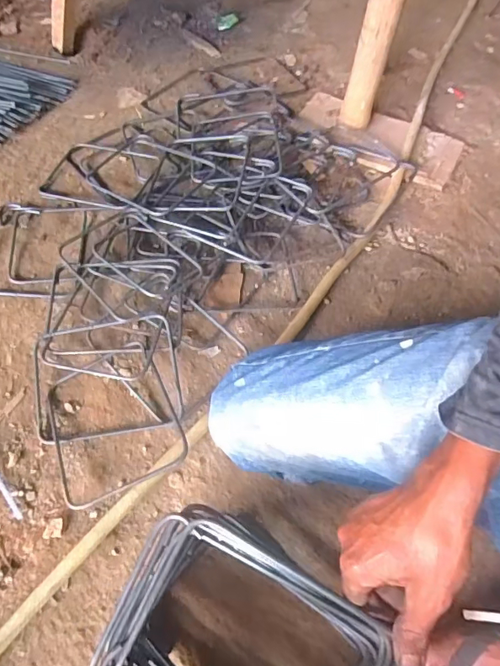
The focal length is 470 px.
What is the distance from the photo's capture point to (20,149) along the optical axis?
3.119ft

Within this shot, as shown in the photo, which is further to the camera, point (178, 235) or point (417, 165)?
point (417, 165)

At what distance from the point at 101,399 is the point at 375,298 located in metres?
0.484

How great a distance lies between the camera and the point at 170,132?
3.370ft

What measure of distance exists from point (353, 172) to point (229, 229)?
1.041 feet

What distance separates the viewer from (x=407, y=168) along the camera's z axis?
98.3 centimetres

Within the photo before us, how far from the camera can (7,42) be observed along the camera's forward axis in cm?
118.0

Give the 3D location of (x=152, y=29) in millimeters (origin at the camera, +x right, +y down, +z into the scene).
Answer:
(-265, -798, 1232)

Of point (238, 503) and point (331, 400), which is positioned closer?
point (331, 400)

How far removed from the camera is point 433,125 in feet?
3.640

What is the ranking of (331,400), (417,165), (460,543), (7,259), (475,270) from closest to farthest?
1. (460,543)
2. (331,400)
3. (7,259)
4. (475,270)
5. (417,165)

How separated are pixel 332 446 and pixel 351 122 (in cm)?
77.5

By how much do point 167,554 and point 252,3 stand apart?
1.422 m

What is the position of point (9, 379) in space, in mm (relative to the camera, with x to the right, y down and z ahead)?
(-379, 73, 687)

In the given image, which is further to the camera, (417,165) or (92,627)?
(417,165)

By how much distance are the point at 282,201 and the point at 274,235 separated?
9.2cm

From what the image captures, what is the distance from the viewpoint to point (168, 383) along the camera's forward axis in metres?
0.707

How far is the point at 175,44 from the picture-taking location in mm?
1205

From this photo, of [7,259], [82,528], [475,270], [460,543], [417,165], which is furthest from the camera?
[417,165]

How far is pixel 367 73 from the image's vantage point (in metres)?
0.955

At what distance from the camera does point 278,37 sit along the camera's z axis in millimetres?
1252

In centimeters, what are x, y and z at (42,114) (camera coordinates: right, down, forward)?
(-47.4, -49.5, 101.4)

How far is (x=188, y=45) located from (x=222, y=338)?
2.809ft
